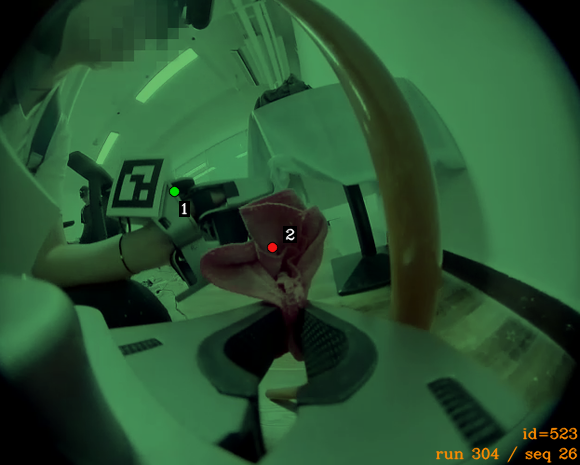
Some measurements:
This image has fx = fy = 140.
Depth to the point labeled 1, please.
The camera is 11 centimetres from the point labeled 1.

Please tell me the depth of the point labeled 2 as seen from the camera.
Around 10 centimetres.

